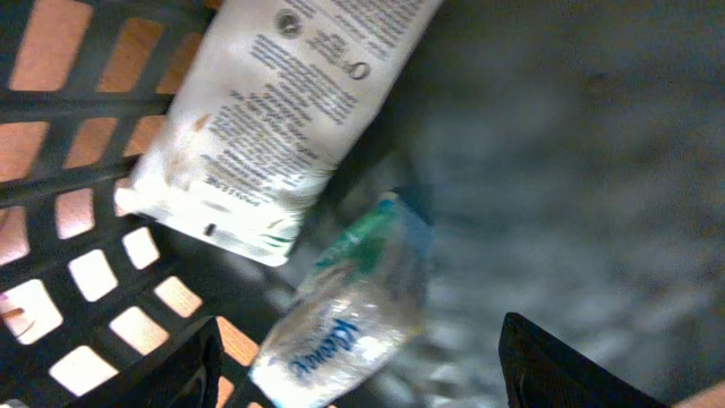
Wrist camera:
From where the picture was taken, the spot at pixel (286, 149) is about 13.1 cm away.
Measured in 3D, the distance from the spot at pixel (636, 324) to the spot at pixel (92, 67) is 22.0 cm.
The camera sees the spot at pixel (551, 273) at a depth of 15.7 cm.
